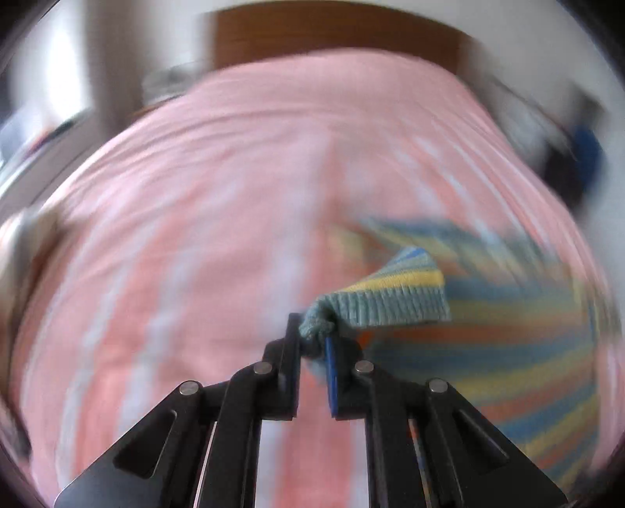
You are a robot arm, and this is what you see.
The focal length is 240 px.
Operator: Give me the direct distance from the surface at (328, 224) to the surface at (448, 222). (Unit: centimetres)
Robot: Around 17.0 cm
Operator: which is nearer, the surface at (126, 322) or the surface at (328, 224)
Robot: The surface at (126, 322)
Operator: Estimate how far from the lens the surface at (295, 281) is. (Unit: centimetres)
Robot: Around 22.2 cm
